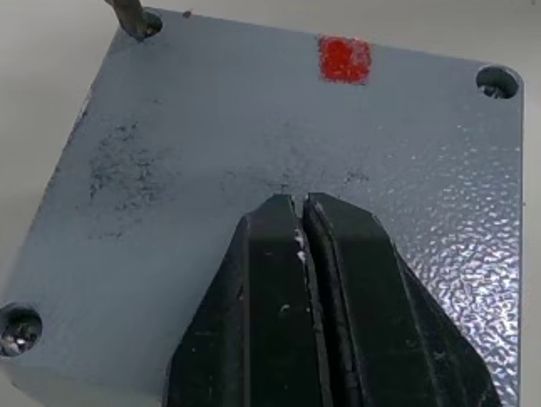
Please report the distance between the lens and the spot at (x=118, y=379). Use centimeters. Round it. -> 9
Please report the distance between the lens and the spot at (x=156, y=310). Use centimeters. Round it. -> 9
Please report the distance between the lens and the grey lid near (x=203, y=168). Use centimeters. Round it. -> 11
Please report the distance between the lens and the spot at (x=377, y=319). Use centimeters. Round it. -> 7
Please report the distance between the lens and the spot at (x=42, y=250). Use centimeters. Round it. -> 10
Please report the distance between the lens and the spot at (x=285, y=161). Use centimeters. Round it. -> 11
